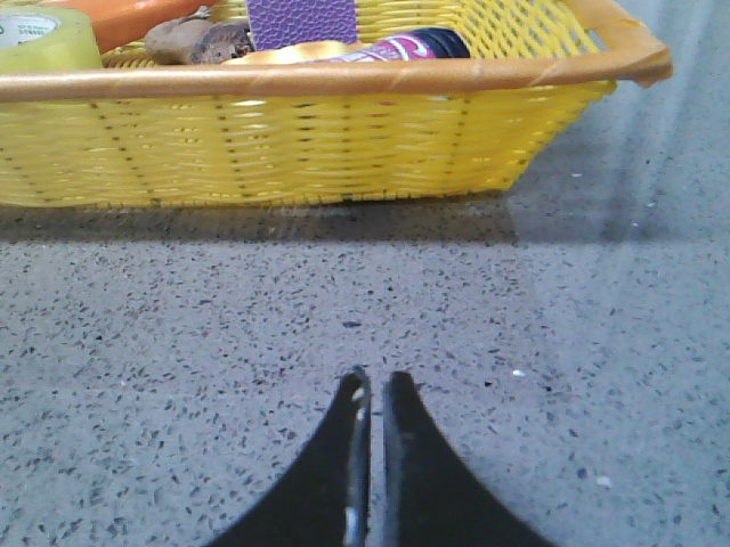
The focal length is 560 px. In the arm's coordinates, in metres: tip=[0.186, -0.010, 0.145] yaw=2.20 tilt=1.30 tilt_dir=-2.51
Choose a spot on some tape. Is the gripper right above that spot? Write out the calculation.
Tape: at (41, 39)
Going straight down, the gripper lands at: (381, 516)
Offset right in the image: about -0.151 m
Offset up in the image: about 0.210 m
Image right, in the arm's axes = (cos(yaw), sin(yaw)) = (cos(2.20), sin(2.20)) = (-0.589, 0.808)
Image up, in the arm's axes = (-sin(yaw), cos(yaw)) = (-0.808, -0.589)
Move = offset right * image right + offset up * image up = -0.151 * (-0.589, 0.808) + 0.210 * (-0.808, -0.589) = (-0.081, -0.246) m
Target = tip + move = (0.186, -0.010) + (-0.081, -0.246) = (0.105, -0.256) m
Length of the move = sqrt((-0.081)^2 + (-0.246)^2) = 0.259 m
Lined up (within 0.02 m)? 0.259 >= 0.02, so no
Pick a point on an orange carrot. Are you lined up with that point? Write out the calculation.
Orange carrot: at (120, 22)
Going straight down, the gripper lands at: (381, 516)
Offset right in the image: about -0.158 m
Offset up in the image: about 0.325 m
Image right, in the arm's axes = (cos(yaw), sin(yaw)) = (cos(2.20), sin(2.20)) = (-0.589, 0.808)
Image up, in the arm's axes = (-sin(yaw), cos(yaw)) = (-0.808, -0.589)
Move = offset right * image right + offset up * image up = -0.158 * (-0.589, 0.808) + 0.325 * (-0.808, -0.589) = (-0.170, -0.319) m
Target = tip + move = (0.186, -0.010) + (-0.170, -0.319) = (0.016, -0.329) m
Length of the move = sqrt((-0.170)^2 + (-0.319)^2) = 0.361 m
Lined up (within 0.02 m)? 0.361 >= 0.02, so no
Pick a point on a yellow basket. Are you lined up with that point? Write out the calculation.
Yellow basket: at (130, 133)
Going straight down, the gripper lands at: (381, 516)
Offset right in the image: about -0.080 m
Offset up in the image: about 0.111 m
Image right, in the arm's axes = (cos(yaw), sin(yaw)) = (cos(2.20), sin(2.20)) = (-0.589, 0.808)
Image up, in the arm's axes = (-sin(yaw), cos(yaw)) = (-0.808, -0.589)
Move = offset right * image right + offset up * image up = -0.080 * (-0.589, 0.808) + 0.111 * (-0.808, -0.589) = (-0.043, -0.130) m
Target = tip + move = (0.186, -0.010) + (-0.043, -0.130) = (0.143, -0.140) m
Length of the move = sqrt((-0.043)^2 + (-0.130)^2) = 0.137 m
Lined up (within 0.02 m)? 0.137 >= 0.02, so no
